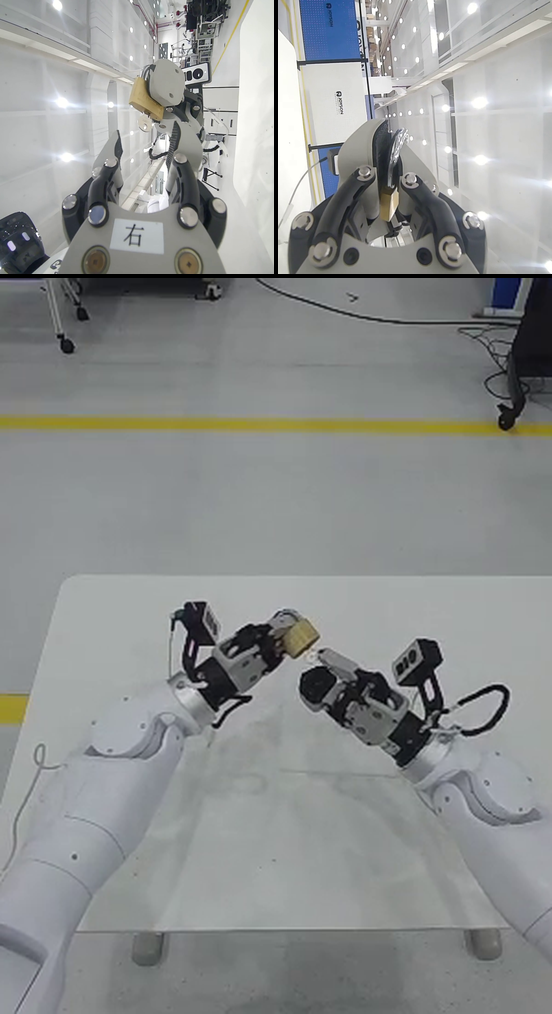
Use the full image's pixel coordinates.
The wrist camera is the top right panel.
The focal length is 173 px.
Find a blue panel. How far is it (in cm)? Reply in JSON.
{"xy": [326, 14], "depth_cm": 268.0}
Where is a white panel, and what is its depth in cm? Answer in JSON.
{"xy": [336, 105], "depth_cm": 290.3}
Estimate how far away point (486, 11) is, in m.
3.42
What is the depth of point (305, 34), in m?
2.67
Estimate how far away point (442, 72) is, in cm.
442.3
